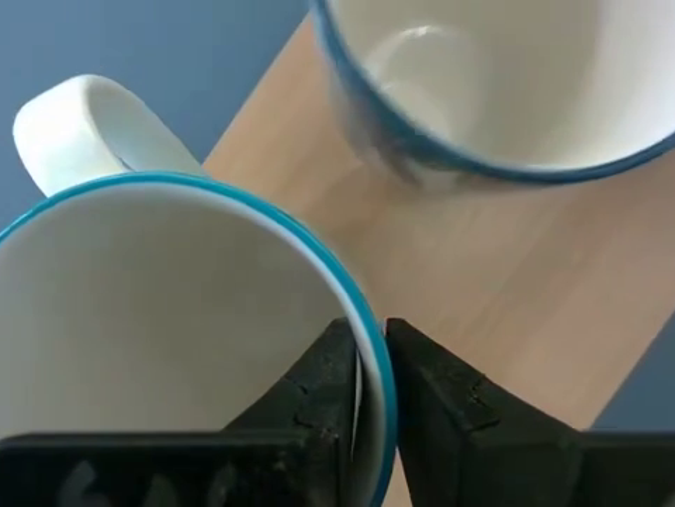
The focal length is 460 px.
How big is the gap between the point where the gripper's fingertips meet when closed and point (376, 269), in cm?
9.0

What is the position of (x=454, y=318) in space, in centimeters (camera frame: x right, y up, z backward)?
(5.1, -2.9, -20.0)

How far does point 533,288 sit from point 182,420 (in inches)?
5.98

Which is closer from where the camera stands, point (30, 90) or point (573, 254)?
point (573, 254)

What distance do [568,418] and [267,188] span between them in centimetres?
16.7

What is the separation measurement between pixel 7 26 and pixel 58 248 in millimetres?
198

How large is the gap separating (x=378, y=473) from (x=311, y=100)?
6.03 inches

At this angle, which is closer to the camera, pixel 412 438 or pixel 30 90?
pixel 412 438

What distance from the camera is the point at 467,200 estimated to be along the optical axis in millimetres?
198

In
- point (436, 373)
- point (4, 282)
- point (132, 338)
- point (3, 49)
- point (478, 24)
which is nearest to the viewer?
point (436, 373)

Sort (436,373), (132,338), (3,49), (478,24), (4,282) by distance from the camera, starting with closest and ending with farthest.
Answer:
(436,373) < (4,282) < (132,338) < (478,24) < (3,49)

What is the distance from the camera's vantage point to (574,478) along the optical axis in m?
0.039

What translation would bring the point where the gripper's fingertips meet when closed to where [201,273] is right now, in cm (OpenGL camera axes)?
(-4.6, 1.4, -1.8)

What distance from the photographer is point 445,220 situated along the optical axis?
0.198 metres

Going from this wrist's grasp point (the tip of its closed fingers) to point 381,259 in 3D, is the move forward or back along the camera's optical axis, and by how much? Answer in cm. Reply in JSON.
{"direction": "forward", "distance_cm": 8.8}

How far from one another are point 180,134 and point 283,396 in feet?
0.663

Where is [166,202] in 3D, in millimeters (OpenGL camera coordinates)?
(-39, 12, -104)

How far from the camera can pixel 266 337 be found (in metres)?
0.139

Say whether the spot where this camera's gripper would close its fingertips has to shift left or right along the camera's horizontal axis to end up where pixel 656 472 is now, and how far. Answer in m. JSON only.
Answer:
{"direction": "right", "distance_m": 0.017}

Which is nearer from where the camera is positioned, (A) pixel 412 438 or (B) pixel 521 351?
(A) pixel 412 438

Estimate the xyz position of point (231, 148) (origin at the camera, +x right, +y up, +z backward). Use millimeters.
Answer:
(-46, 45, -195)

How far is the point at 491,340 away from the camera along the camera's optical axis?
200mm

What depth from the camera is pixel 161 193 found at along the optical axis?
10.0cm

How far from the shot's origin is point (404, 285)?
0.199 metres

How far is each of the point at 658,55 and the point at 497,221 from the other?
10.0cm

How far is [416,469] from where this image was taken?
83mm

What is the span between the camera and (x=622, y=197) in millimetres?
200
